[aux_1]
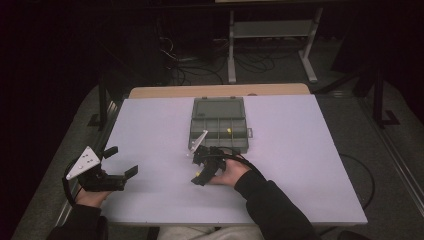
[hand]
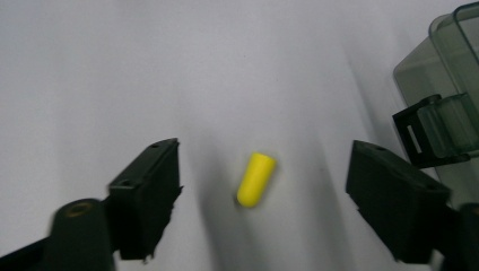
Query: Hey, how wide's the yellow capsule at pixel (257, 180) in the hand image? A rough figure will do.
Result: around 11 millimeters
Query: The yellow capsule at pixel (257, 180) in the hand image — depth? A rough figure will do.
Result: around 109 millimeters
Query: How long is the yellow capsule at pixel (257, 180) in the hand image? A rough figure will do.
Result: around 24 millimeters
